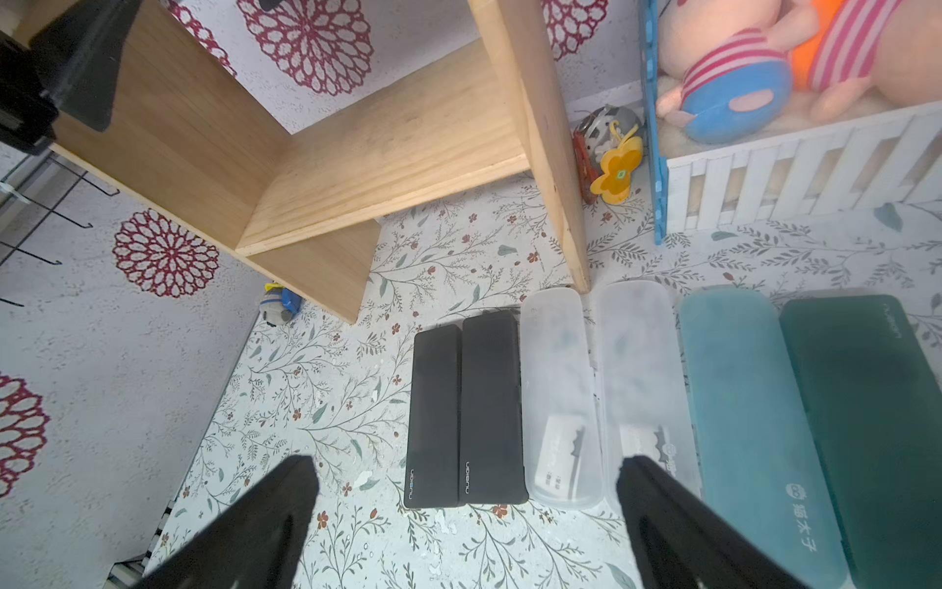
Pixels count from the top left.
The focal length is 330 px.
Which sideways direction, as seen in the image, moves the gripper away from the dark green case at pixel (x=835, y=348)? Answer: left
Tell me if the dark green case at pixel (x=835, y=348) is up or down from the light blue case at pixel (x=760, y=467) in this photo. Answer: up
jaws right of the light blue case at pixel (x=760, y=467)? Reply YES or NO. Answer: NO
